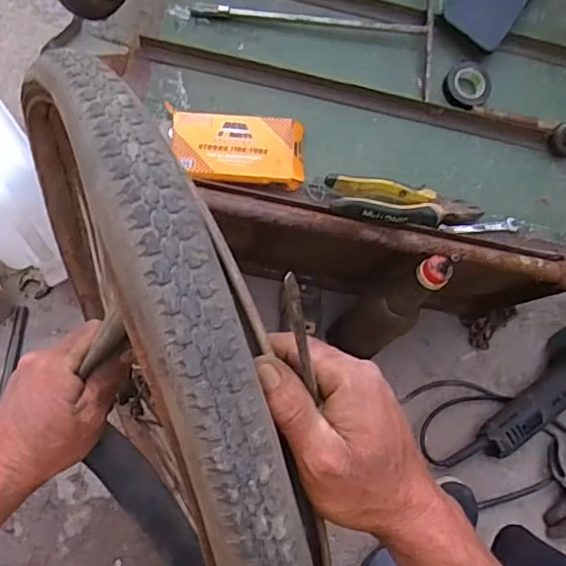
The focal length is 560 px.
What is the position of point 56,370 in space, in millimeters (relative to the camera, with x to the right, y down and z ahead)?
(-157, 61, 391)

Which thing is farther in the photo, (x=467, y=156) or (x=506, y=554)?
(x=467, y=156)

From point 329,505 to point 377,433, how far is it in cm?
4.6

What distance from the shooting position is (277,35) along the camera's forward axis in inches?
27.56

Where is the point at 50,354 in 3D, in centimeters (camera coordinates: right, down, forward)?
(-16.4, 5.0, 39.5)

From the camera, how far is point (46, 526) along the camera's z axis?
0.72 m

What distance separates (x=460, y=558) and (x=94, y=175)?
27.7 centimetres

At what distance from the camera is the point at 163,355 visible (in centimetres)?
27.2

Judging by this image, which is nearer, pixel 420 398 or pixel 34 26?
pixel 420 398

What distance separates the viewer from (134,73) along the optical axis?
2.170 ft

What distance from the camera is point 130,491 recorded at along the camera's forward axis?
45.0 centimetres

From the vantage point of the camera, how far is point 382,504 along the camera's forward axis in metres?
0.29

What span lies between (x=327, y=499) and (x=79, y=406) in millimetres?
196

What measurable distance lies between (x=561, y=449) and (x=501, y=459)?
9.8 cm

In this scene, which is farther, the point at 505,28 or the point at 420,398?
the point at 420,398

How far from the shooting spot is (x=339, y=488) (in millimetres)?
287

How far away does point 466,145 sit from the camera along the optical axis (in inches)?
27.54

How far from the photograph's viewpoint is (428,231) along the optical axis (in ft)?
2.20

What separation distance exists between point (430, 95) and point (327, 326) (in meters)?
0.36

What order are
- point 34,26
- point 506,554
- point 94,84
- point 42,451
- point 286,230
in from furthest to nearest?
point 34,26, point 286,230, point 506,554, point 42,451, point 94,84

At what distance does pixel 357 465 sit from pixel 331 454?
0.047 ft

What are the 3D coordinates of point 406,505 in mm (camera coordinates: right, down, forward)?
(66, 118, 297)

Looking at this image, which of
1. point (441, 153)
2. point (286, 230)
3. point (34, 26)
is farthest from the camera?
point (34, 26)
